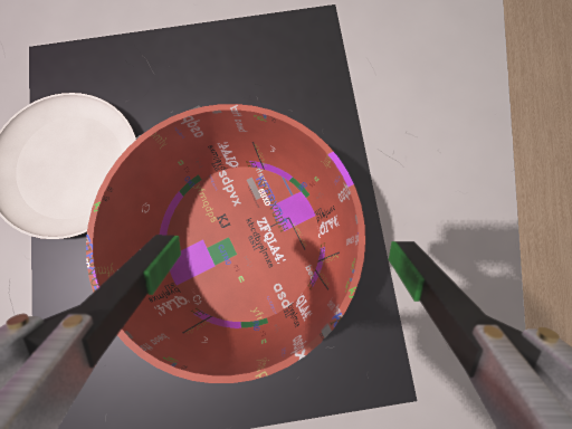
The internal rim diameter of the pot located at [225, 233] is 174mm.
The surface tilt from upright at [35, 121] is 69°.
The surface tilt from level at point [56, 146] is 0°.
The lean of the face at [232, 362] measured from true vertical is 4°.
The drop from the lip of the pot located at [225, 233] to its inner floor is 76mm.
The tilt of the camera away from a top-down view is 9°.
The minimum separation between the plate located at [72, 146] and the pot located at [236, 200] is 28mm.
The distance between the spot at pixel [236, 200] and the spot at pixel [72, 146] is 168mm.
